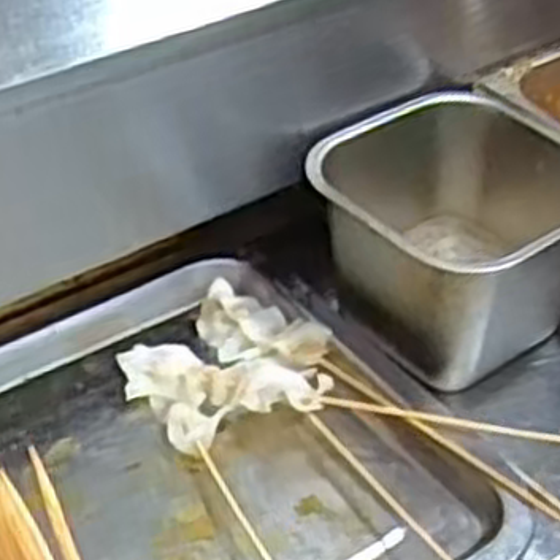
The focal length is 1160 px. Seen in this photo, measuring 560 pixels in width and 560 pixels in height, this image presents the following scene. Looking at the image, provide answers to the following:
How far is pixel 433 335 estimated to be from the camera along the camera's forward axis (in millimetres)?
566

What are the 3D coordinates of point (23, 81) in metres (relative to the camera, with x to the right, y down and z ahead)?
(-0.103, -0.080, 0.494)

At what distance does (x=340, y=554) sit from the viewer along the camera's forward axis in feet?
1.672

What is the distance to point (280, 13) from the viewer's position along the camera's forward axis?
0.577 m

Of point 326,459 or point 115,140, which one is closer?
point 326,459

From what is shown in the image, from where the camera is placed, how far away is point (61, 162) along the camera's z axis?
0.710 metres

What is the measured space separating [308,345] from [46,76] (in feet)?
0.595

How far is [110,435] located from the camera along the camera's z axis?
56.7cm

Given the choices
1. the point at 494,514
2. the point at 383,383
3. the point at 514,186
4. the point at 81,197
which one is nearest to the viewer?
the point at 494,514

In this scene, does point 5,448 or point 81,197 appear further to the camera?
point 81,197

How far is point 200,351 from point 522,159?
0.651ft

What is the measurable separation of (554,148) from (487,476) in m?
0.181

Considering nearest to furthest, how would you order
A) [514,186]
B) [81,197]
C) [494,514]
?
[494,514] < [514,186] < [81,197]

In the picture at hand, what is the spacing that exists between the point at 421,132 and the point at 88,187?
0.211 meters

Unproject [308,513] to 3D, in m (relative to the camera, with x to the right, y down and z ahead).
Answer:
(0.013, 0.108, 0.531)

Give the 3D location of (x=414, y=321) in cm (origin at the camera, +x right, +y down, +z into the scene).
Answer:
(6.7, 2.1, 57.2)

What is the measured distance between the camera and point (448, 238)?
658mm

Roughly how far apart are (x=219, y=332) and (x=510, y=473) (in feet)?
0.557

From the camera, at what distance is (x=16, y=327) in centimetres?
59.8

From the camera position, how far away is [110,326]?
0.619 m

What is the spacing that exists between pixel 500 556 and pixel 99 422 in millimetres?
208

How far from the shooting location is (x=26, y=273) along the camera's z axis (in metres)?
0.716
